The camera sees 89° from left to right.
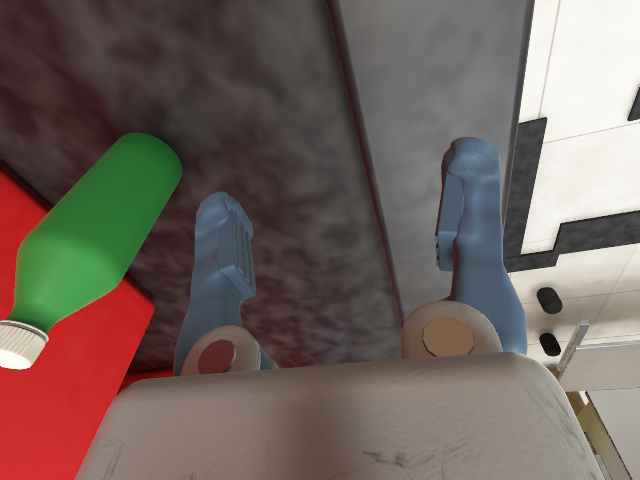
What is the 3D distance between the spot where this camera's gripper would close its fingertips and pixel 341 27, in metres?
0.178

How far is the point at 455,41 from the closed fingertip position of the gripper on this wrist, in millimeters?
197

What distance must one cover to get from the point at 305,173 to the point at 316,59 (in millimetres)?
124

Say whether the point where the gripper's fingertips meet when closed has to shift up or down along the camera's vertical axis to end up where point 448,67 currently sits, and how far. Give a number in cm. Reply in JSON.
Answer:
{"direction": "up", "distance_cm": 11.5}

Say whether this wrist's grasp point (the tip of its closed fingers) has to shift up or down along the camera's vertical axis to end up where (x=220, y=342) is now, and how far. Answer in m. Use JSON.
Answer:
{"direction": "down", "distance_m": 0.043}

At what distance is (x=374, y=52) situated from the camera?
24.6 cm

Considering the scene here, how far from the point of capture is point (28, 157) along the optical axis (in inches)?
15.13

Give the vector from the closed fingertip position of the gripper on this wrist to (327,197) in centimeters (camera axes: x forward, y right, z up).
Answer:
(28.8, 0.3, 3.5)

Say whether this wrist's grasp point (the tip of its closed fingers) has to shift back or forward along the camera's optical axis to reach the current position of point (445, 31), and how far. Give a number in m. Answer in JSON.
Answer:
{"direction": "forward", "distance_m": 0.114}

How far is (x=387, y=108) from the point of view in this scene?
10.88 inches

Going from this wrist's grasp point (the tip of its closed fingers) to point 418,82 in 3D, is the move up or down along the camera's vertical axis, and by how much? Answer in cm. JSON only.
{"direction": "up", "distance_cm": 10.7}

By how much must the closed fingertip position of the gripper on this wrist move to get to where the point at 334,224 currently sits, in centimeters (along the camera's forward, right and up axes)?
(32.0, 1.3, 0.2)

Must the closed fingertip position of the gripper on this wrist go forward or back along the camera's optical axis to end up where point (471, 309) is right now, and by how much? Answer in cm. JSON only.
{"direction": "back", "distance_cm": 5.6}

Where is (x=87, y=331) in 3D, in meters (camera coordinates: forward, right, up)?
(0.442, -0.315, -0.124)

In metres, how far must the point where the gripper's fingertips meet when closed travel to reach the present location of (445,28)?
0.193

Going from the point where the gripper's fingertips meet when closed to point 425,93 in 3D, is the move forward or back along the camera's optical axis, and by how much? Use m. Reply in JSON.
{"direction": "forward", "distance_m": 0.145}

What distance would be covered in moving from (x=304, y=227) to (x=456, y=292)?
381mm

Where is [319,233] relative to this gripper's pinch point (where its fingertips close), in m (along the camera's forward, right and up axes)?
(0.333, -0.007, -0.009)

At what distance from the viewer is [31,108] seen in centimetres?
34.1

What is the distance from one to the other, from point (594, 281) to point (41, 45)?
99.57 inches
